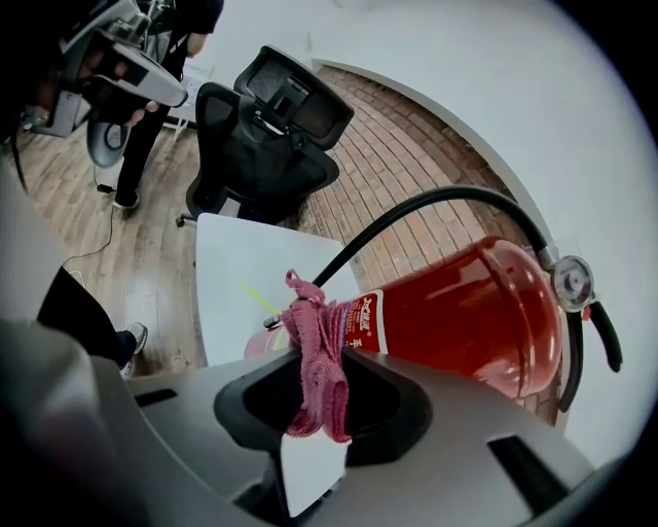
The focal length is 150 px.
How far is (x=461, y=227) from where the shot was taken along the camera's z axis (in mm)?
431

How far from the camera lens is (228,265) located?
0.34 m

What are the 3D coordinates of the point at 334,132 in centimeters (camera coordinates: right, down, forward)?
(2.8, -40.5, 36.1)

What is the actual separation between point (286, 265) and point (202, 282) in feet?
0.77

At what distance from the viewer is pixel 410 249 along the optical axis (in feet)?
1.82

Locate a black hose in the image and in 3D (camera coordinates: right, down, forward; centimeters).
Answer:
(430, 196), at (10.1, -7.3, 12.4)

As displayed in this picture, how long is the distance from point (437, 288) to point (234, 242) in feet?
1.39

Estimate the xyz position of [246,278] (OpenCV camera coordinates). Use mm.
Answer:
(-193, 15, 357)

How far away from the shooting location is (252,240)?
1.336ft

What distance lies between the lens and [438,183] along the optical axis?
0.47 metres

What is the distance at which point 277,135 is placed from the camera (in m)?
0.30

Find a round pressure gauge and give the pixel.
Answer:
(572,281)

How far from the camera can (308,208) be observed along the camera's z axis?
938 millimetres

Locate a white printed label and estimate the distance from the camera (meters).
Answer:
(366, 314), 0.117 meters

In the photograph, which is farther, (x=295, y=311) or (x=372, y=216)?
(x=372, y=216)

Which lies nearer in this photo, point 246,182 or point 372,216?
point 246,182

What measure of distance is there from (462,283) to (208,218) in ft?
1.57

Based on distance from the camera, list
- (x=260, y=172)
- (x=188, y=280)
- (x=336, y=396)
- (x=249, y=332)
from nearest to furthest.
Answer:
1. (x=336, y=396)
2. (x=249, y=332)
3. (x=260, y=172)
4. (x=188, y=280)

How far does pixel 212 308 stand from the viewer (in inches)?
10.98

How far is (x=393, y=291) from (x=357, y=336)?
1.76 inches

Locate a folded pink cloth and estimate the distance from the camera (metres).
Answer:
(316, 361), 0.086 metres
